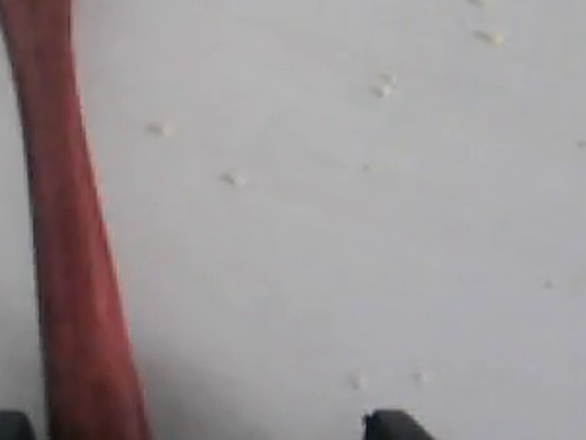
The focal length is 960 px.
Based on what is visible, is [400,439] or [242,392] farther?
[242,392]

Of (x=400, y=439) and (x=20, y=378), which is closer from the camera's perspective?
(x=400, y=439)

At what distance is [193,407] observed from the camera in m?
0.134

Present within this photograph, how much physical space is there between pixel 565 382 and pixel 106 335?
65 millimetres

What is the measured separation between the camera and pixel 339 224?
0.141 metres

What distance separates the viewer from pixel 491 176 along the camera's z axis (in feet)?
0.476

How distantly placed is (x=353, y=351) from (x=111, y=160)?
45 millimetres

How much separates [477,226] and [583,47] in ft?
0.107

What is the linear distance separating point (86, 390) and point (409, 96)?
0.211 ft

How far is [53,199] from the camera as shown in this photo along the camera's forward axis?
132 mm

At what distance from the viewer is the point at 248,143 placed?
0.142 meters

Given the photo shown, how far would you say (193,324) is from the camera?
0.136 m

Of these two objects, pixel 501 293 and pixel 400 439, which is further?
pixel 501 293

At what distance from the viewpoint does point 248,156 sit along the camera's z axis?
0.465 feet

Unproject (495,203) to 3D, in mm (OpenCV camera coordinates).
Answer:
(29, -2, 144)

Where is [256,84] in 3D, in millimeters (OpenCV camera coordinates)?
(-6, -20, 144)

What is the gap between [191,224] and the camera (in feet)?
0.455

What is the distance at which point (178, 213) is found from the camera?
0.456 ft

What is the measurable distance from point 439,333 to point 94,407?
0.163ft

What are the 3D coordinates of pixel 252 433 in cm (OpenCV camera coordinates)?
(-0.6, 3.0, 13.4)
